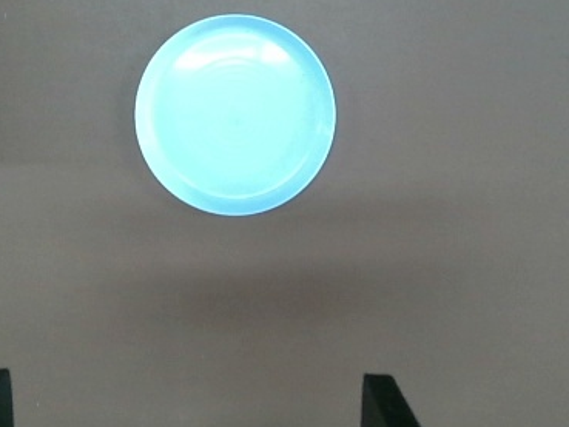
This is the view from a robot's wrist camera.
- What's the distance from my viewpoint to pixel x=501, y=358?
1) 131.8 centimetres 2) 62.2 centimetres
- 2
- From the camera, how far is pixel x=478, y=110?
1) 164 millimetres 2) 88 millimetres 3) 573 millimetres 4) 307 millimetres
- 3
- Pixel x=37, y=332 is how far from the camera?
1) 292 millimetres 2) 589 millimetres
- 2
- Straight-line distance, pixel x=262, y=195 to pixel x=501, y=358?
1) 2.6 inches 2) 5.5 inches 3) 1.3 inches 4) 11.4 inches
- 4
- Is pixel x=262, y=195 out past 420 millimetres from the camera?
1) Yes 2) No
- 1
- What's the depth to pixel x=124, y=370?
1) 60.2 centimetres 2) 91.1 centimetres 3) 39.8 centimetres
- 1
